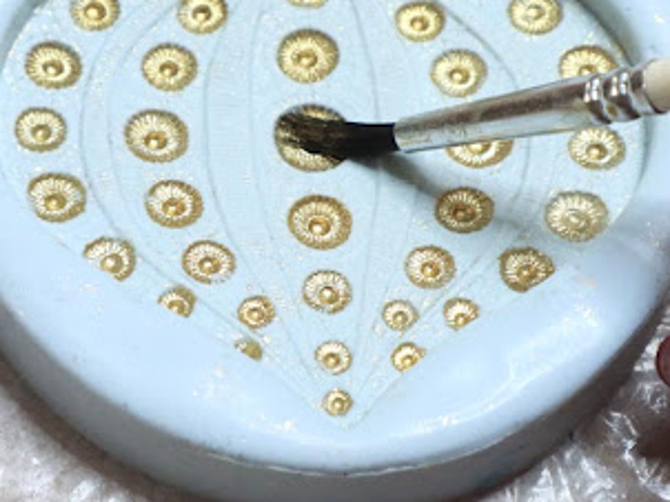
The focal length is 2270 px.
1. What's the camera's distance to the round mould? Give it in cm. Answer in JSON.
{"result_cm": 25.9}
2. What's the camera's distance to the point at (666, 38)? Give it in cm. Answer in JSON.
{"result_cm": 26.7}
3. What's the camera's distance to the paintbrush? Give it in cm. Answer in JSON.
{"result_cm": 22.5}
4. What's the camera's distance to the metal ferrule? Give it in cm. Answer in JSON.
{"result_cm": 24.3}
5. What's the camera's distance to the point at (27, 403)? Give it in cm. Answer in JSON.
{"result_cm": 26.7}
